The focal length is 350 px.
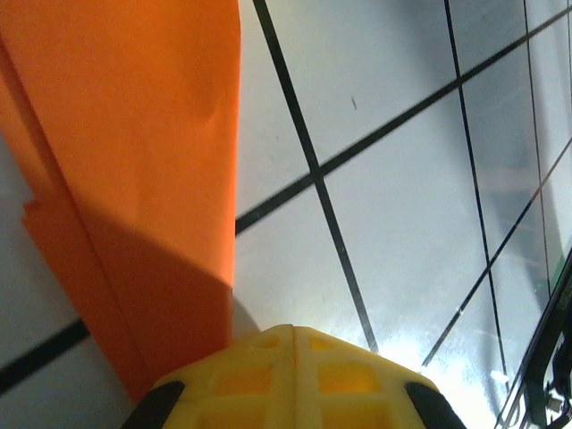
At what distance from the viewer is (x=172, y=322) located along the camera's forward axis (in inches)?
2.83

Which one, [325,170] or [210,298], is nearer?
[210,298]

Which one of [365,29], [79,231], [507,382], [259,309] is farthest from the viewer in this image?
[507,382]

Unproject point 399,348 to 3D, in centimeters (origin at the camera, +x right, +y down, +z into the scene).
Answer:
(4.5, 5.1, 13.8)

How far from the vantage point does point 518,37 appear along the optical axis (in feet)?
0.662

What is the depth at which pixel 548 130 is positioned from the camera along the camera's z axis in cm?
25.2

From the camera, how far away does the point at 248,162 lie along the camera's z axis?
87 millimetres

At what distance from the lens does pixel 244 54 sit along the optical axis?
8.4cm

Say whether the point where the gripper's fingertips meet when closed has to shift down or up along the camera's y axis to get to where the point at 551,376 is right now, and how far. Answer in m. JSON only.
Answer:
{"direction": "down", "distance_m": 0.089}

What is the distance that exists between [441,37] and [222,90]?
0.372ft

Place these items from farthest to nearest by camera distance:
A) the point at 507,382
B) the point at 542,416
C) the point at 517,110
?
the point at 542,416, the point at 507,382, the point at 517,110

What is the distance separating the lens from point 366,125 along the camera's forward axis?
116 mm

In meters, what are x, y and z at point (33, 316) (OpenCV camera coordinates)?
(-0.043, 0.017, 0.060)

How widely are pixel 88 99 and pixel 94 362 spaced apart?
4.8cm

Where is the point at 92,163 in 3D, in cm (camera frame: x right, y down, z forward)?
(-3.3, -0.9, 6.1)

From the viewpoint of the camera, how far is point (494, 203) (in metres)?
0.193

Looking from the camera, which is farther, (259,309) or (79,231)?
(259,309)

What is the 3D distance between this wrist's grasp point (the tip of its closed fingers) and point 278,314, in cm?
0.9

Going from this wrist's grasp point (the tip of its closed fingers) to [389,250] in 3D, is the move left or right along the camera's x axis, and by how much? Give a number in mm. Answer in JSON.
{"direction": "right", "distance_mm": 37}

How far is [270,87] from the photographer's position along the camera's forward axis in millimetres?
90

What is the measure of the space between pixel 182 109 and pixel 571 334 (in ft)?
1.149

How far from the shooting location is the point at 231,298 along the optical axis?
0.270ft

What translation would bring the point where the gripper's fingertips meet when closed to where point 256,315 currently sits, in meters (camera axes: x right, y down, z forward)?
(-0.009, -0.009, -0.003)

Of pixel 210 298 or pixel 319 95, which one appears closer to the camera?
pixel 210 298

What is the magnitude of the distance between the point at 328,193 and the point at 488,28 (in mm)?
141

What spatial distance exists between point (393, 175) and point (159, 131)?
87 millimetres

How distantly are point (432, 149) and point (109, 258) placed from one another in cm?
12.8
